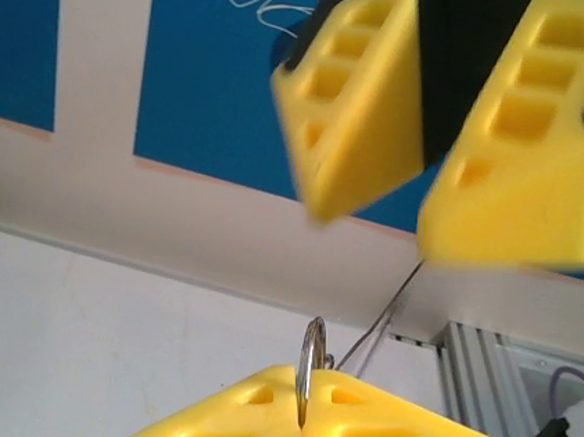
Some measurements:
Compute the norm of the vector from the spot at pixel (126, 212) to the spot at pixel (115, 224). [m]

0.028 m

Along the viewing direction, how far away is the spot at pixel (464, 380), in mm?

707 mm

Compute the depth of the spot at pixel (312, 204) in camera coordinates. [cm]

11.4 cm

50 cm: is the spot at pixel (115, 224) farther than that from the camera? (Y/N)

Y

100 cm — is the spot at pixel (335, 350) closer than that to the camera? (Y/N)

Y

